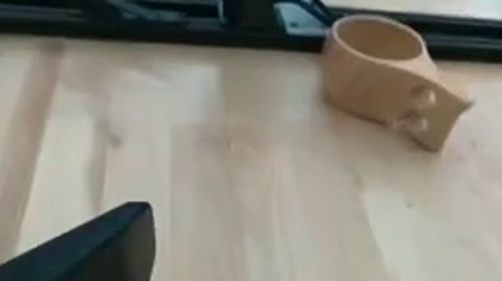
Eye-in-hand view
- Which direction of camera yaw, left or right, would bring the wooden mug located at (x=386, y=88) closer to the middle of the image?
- Right.
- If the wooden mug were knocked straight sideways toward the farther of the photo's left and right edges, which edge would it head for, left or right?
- Left.
